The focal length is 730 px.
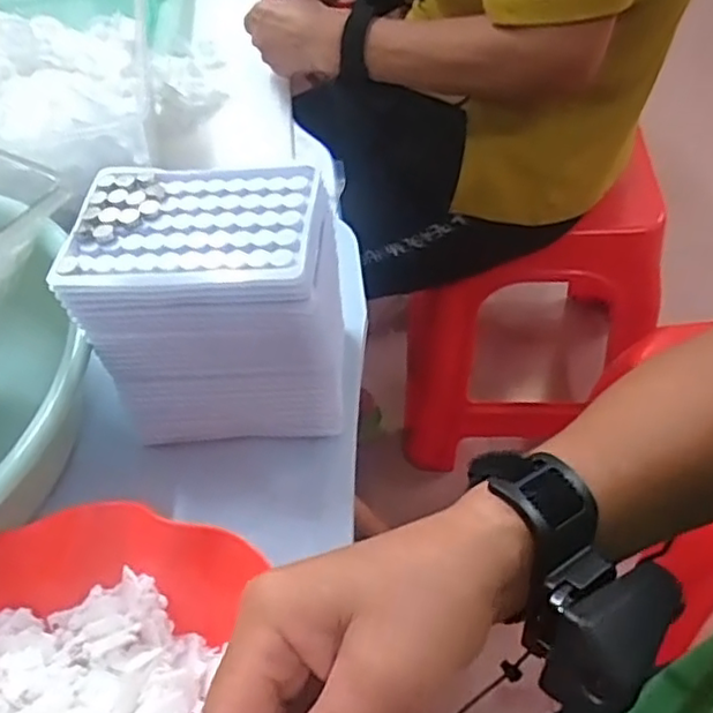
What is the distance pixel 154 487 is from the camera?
451 millimetres

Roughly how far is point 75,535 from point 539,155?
1.901 ft

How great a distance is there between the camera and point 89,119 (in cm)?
54.8

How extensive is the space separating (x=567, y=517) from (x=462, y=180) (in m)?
0.558

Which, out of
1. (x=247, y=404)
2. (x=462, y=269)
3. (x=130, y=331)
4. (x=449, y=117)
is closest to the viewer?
(x=130, y=331)

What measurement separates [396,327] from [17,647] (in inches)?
43.99

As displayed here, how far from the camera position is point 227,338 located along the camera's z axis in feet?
1.257

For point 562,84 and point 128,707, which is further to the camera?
point 562,84

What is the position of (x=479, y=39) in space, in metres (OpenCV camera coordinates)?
(0.109, -0.280, 0.643)

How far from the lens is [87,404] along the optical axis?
0.451m

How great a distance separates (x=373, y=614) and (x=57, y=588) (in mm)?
218

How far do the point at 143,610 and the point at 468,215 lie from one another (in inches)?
22.61

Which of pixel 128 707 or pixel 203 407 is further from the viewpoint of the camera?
pixel 203 407

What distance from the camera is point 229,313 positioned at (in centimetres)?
36.6

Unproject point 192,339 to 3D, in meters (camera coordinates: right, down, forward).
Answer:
(-0.088, -0.009, 0.387)

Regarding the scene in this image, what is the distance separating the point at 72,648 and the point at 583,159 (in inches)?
25.70

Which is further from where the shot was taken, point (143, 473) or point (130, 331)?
point (143, 473)

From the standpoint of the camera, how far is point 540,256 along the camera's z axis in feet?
3.032

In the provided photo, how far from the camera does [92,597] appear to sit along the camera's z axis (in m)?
0.369

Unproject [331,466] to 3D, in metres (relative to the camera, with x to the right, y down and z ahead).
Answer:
(-0.015, 0.068, 0.445)

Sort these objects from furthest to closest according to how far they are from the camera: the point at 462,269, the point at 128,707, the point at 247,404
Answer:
the point at 462,269 > the point at 247,404 > the point at 128,707

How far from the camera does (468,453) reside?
1182 millimetres

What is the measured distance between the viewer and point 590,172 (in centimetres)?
77.8
